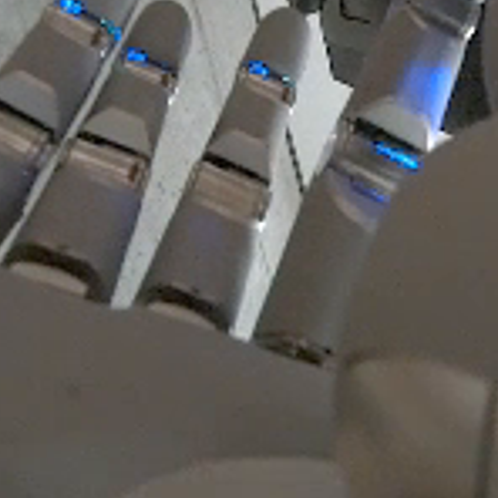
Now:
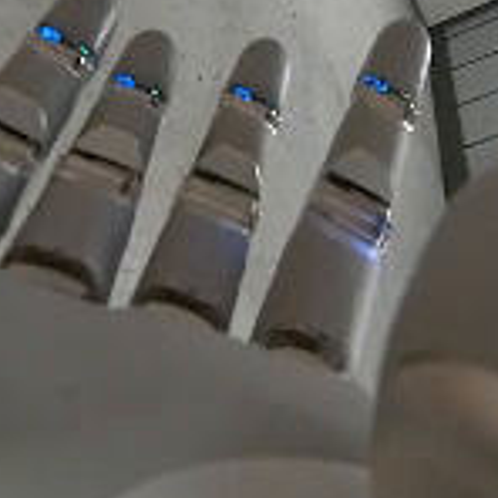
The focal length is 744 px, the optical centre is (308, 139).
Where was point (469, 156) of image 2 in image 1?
out of view
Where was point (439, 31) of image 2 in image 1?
hidden
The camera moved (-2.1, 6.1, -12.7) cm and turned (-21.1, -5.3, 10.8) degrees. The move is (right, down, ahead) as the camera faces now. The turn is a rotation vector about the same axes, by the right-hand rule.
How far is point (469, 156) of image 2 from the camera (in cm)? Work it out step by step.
In image 1: out of view, so can't triangulate
Depth ≈ 223.7 cm
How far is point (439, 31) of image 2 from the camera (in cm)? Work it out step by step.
In image 1: hidden, so can't triangulate
Depth ≈ 277.0 cm
